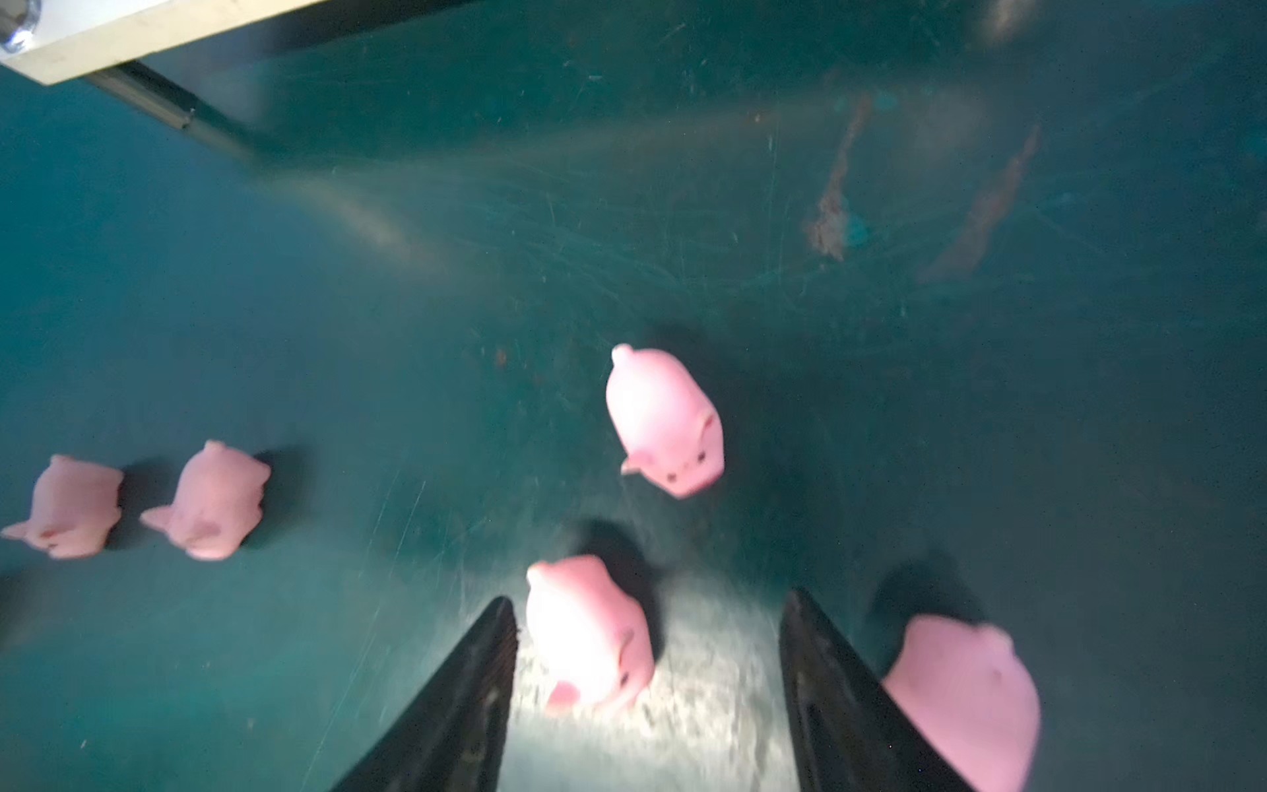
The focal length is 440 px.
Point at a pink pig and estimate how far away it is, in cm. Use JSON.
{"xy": [662, 410], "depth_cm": 13.9}
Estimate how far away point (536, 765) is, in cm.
15.8
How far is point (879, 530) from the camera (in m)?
0.138
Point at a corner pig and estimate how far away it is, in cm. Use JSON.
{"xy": [961, 686], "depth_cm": 10.9}
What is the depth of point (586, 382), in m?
0.174
